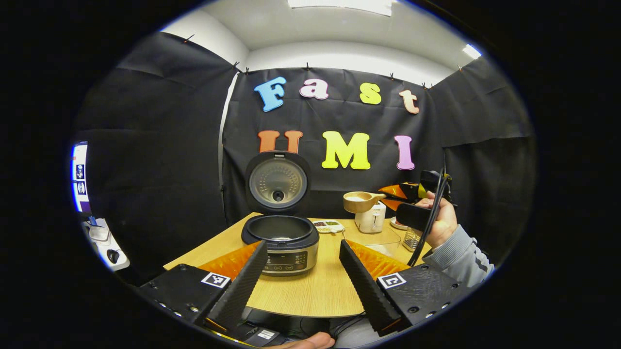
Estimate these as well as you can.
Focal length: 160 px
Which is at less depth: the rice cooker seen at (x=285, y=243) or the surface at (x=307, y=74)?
Looks like the rice cooker seen at (x=285, y=243).
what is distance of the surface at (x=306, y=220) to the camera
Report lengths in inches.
Roughly 19.8 inches.
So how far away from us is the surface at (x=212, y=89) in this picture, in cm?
84.1 centimetres, roughly.
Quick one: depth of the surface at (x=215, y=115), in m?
About 0.936 metres.
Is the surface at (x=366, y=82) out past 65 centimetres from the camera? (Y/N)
Y
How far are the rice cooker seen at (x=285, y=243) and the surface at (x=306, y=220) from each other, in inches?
The distance is about 6.1 inches.
